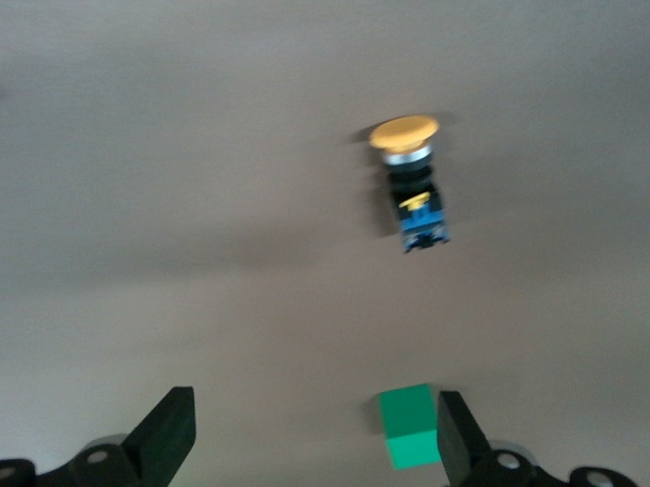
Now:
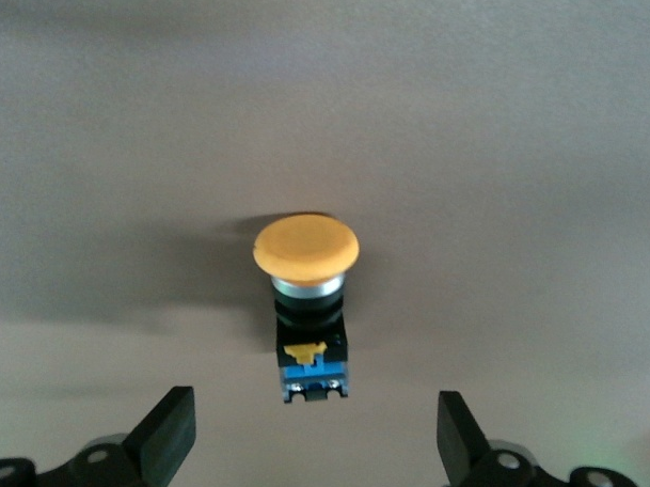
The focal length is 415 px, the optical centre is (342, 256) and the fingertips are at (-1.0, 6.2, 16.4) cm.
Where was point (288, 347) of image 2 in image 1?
[401, 203]
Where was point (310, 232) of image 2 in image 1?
[402, 123]
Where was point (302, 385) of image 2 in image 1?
[415, 236]
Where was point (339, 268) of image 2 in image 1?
[426, 136]
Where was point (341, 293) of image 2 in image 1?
[431, 159]
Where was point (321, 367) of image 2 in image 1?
[426, 217]
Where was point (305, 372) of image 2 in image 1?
[416, 222]
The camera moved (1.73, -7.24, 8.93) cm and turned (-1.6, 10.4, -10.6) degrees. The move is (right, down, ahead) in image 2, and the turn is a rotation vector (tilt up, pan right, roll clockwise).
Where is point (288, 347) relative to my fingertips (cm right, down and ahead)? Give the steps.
Same point in image 1: (401, 203)
Lens distortion: small
Without the rotation = (401, 203) rotated by (1.6, -10.4, 10.6) degrees = (335, 197)
Disparity in y = 197 - 347 = -150 px
Pixels from centre = 197 - 256 = -59 px
Depth = (focal length · move down - pixels from centre · move ahead) / disparity = (415 · (-7.24) - (-59) · 8.93) / (-150) = (-3004.6 - (-526.87)) / (-150) = -2477.73 / (-150) = 16.5 cm
Right of the camera = (x - centre x) · depth / focal length = (288 - 342) · 16.5 / 415 = -2.1 cm
Down from the camera = (y - centre y) · depth / focal length = (347 - 256) · 16.5 / 415 = 3.6 cm
From the fingertips = (right, down, depth) - fingertips = (-2.1, 3.6, 16.5) - (-1.0, 6.2, 16.4) = (-1.1, -2.6, 0.1) cm
Between the fingers? no
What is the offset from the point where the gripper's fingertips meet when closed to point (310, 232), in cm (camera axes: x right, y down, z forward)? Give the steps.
Same point in image 1: (402, 123)
Lens distortion: small
Without the rotation = (402, 123) rotated by (1.6, -10.4, 10.6) degrees = (351, 119)
Disparity in y = 119 - 232 = -113 px
Pixels from centre = 119 - 256 = -137 px
Depth = (focal length · move down - pixels from centre · move ahead) / disparity = (415 · (-7.24) - (-137) · 8.93) / (-113) = (-3004.6 - (-1223.41)) / (-113) = -1781.19 / (-113) = 15.8 cm
Right of the camera = (x - centre x) · depth / focal length = (310 - 342) · 15.8 / 415 = -1.2 cm
Down from the camera = (y - centre y) · depth / focal length = (232 - 256) · 15.8 / 415 = -0.9 cm
From the fingertips = (right, down, depth) - fingertips = (-1.2, -0.9, 15.8) - (-1.0, 6.2, 16.4) = (-0.2, -7.1, -0.6) cm
Between the fingers? no
